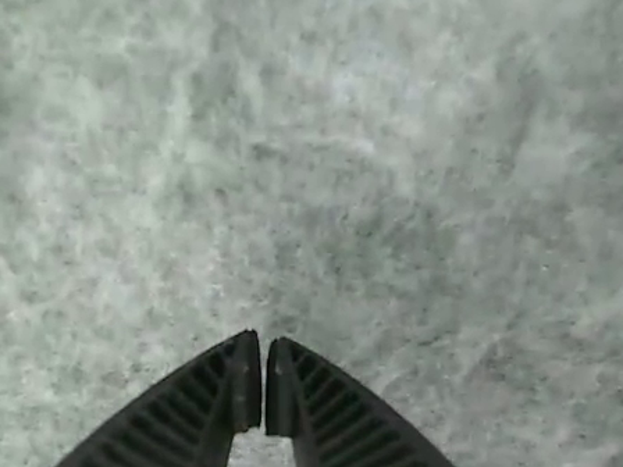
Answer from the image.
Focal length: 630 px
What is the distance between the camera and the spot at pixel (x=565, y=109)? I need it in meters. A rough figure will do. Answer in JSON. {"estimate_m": 0.13}
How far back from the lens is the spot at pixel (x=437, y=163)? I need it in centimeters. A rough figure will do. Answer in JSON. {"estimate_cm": 13}
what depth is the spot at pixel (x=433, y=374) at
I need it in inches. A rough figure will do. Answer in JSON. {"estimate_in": 6}
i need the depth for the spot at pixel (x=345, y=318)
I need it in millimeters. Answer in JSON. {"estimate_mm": 136}
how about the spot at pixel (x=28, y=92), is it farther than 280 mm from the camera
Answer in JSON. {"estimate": false}
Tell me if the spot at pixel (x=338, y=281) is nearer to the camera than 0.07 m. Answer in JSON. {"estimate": false}
